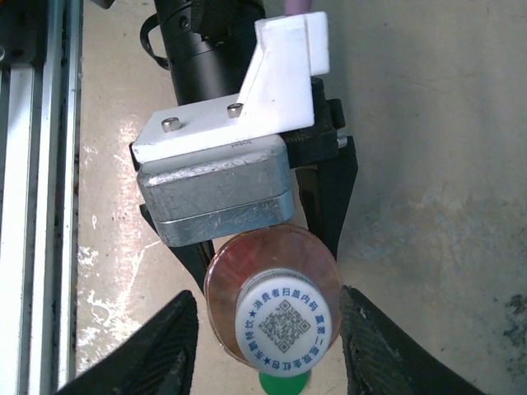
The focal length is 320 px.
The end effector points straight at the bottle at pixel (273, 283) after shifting 0.2 cm to the right and 0.4 cm up.
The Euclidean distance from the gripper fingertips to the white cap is 0.7 cm.
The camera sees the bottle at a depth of 9.8 cm.
